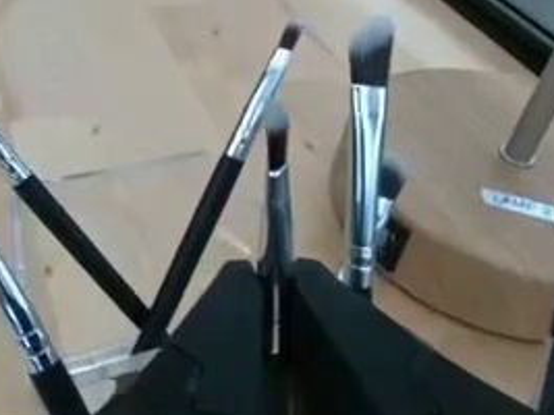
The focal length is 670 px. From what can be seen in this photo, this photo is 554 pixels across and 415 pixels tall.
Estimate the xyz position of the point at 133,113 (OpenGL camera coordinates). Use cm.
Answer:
(-6.9, 4.5, -31.4)

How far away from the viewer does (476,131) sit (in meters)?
0.29

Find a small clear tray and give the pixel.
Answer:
(111,362)

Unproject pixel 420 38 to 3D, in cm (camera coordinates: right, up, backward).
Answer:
(8.6, 10.4, -41.5)

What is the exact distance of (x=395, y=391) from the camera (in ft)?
0.22

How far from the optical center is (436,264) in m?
0.25

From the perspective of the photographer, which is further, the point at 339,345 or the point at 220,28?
the point at 220,28

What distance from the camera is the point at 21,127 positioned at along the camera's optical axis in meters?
0.29

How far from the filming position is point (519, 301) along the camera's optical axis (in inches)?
9.69

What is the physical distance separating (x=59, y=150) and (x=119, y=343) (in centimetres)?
10.3

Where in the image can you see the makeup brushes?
[19,179]

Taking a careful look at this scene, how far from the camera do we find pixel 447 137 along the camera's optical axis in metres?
0.29

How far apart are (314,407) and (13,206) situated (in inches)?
8.16

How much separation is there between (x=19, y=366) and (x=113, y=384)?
0.101 ft

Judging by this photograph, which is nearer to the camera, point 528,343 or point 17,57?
point 528,343

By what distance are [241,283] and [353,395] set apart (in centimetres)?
2.9

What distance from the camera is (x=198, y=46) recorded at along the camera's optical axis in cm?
36.7

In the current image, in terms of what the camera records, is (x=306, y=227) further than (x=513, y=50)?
No

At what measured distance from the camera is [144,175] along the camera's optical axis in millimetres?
285
